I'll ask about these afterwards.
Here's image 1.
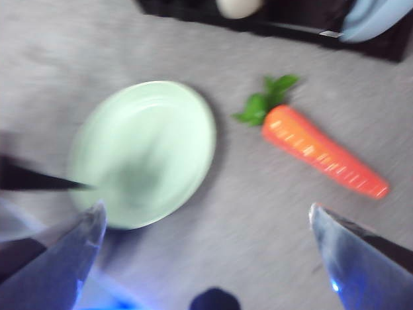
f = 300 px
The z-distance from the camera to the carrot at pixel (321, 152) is 0.306 meters.
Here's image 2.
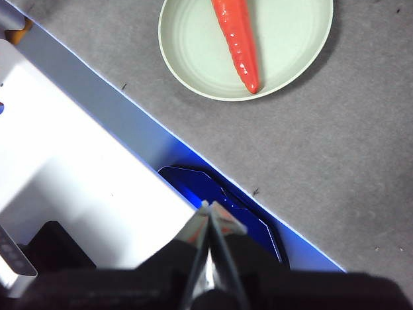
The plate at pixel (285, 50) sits 0.341 meters from the camera.
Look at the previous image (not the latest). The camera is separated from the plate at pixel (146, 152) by 0.404 meters.
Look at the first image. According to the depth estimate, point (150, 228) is 0.364 meters from the camera.
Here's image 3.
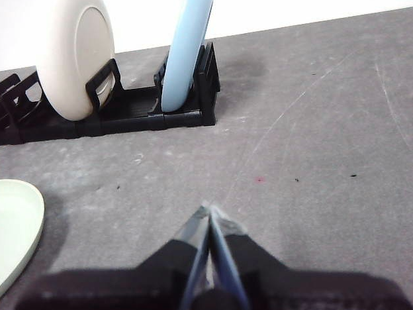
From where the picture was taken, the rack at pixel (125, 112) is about 0.465 meters away.
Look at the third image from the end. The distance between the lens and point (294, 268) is 0.300 meters.
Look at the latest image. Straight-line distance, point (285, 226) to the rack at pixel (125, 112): 0.312 meters.
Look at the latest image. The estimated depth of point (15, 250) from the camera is 0.291 meters.
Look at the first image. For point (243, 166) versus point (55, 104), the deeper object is point (55, 104).
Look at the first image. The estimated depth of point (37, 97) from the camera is 0.514 meters.
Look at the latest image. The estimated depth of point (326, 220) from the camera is 0.251 meters.
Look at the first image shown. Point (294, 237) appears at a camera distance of 0.310 meters.
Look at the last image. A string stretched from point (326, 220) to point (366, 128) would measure 0.145 meters.
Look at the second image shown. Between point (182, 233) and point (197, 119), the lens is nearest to point (182, 233).
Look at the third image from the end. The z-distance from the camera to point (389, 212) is 0.290 meters.
